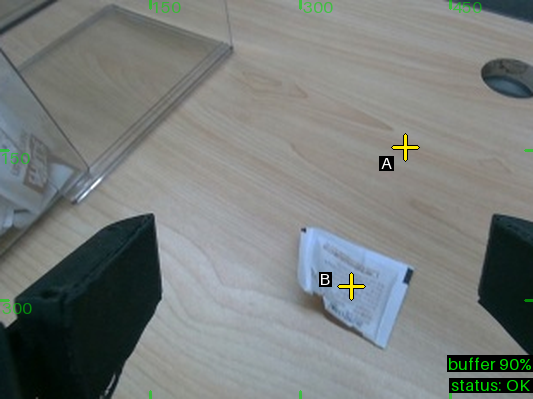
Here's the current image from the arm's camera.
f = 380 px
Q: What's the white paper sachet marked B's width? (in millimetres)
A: around 60 mm
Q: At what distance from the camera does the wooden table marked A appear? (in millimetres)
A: around 265 mm
